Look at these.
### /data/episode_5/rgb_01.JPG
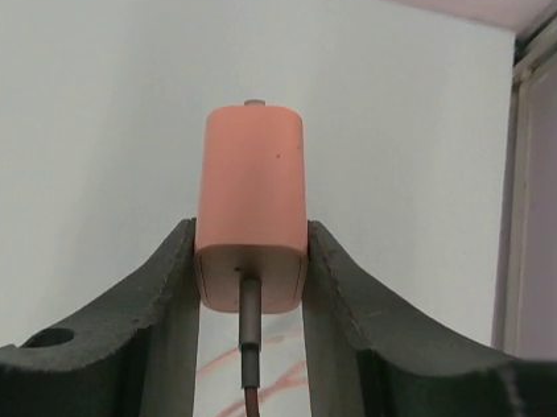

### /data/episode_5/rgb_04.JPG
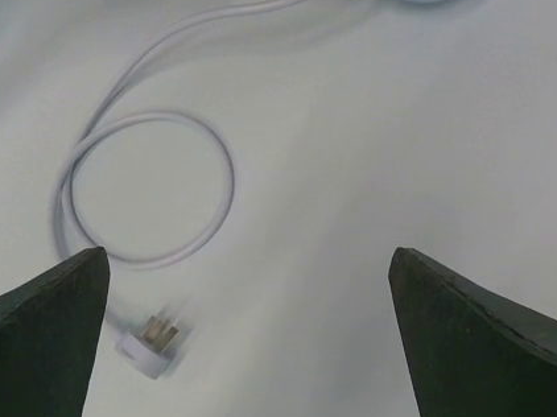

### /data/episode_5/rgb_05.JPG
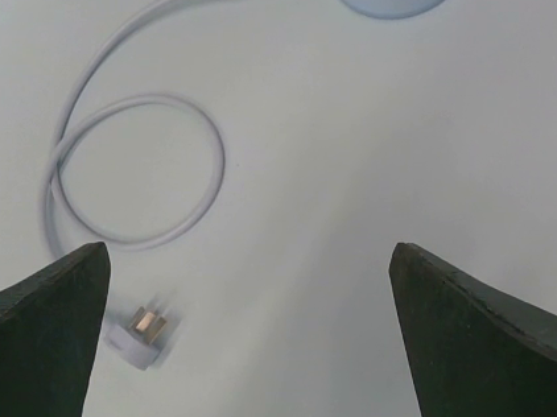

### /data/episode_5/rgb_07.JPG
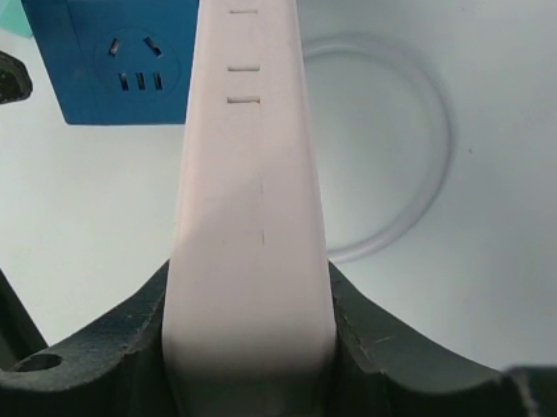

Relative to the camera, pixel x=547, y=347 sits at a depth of 23.3 cm.
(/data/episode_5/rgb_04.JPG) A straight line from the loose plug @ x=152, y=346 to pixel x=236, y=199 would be 12.4 cm long.
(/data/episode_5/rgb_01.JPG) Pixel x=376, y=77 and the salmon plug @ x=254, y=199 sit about 37.3 cm from each other.
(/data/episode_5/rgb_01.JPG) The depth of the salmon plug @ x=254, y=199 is 13.6 cm.
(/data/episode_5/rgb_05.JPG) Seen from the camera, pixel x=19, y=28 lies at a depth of 49.8 cm.
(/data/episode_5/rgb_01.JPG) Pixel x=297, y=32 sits 47.3 cm from the camera.
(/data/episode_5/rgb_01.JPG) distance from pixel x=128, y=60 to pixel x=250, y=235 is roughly 37.3 cm
